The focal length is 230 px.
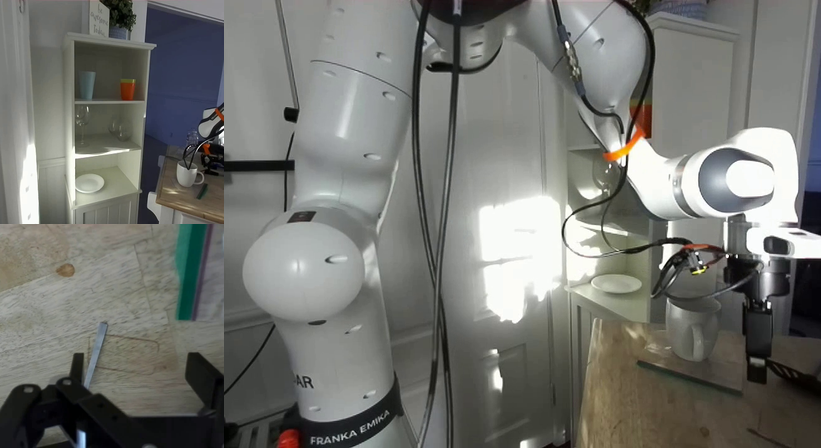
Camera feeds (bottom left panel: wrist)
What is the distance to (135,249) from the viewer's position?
0.634 feet

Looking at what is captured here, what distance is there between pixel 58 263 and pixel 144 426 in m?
0.166

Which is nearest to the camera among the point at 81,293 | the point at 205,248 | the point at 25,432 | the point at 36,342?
the point at 25,432

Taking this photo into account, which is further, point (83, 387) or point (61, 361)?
point (61, 361)

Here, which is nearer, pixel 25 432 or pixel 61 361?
pixel 25 432

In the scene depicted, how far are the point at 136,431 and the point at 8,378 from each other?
0.236 meters

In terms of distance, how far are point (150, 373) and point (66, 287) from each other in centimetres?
12.2

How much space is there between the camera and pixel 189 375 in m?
0.165

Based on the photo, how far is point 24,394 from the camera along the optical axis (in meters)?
0.104

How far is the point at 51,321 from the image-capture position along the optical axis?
0.230 m

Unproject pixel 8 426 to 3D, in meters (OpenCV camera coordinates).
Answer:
(-0.040, 0.035, 0.085)

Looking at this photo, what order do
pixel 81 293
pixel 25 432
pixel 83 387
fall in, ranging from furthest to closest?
pixel 81 293, pixel 83 387, pixel 25 432

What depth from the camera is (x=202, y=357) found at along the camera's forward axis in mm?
154

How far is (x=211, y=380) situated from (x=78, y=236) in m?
0.151

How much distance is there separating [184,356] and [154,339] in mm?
34

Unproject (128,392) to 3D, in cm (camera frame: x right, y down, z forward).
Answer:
(1.8, 6.3, 25.5)

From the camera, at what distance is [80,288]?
0.213 meters

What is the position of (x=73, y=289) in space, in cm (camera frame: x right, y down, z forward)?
(-3.7, -4.4, 21.4)

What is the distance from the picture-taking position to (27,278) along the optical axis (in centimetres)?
21.4

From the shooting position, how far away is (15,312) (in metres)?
0.232

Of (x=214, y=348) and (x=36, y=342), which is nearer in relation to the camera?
(x=214, y=348)

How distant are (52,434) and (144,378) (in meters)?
0.152

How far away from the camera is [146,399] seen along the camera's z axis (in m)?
0.256
